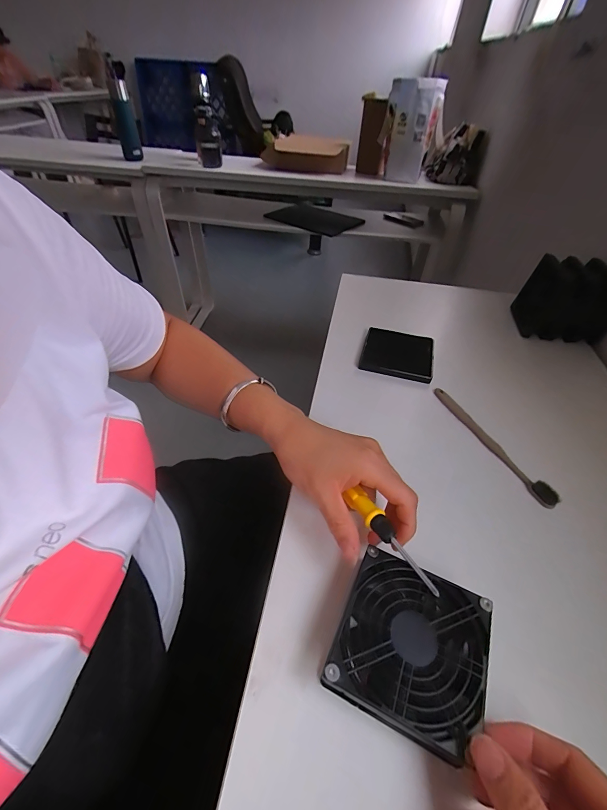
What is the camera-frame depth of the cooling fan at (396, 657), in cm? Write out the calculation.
Edges: (332, 641), (485, 713)
Physical size across the line of sight ≈ 11.5 cm
Size in pixels = √((485 − 332)² + (713 − 641)²) = 169 px
Focal length ≈ 350 px
Distance = focal length × physical size / size in pixels = 350 × 11.5 / 169 = 23.8 cm
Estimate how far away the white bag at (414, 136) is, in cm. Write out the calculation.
Edges: (421, 77), (399, 182)
Physical size across the line of sight ≈ 35.8 cm
Size in pixels = √((421 − 399)² + (182 − 77)²) = 107 px
Distance = focal length × physical size / size in pixels = 350 × 35.8 / 107 = 117.1 cm
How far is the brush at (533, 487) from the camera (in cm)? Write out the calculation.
Edges: (438, 388), (556, 506)
Physical size across the line of sight ≈ 18.5 cm
Size in pixels = √((556 − 438)² + (506 − 388)²) = 167 px
Distance = focal length × physical size / size in pixels = 350 × 18.5 / 167 = 38.8 cm
